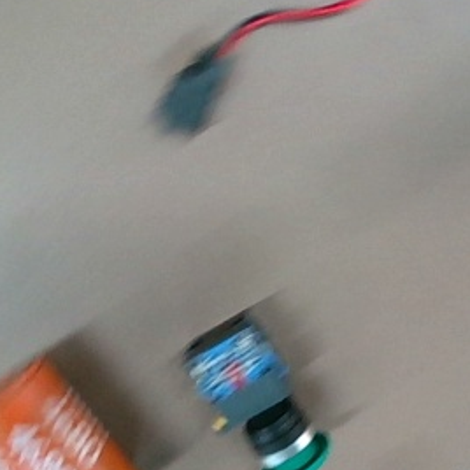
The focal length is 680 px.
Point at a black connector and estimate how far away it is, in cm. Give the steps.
Position in the image: (186, 102)
Edge pixels: (174, 131), (216, 46)
Apparent span = sqrt((216 - 174)^2 + (131 - 46)^2) = 95 px
True span ≈ 4.2 cm
Depth = focal length * true span / apparent span = 680 * 4.2 / 95 = 30.1 cm
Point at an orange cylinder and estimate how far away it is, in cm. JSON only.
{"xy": [27, 428], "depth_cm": 28.9}
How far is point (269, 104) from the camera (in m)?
0.307
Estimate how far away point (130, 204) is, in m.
0.312
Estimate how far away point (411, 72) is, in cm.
30.9
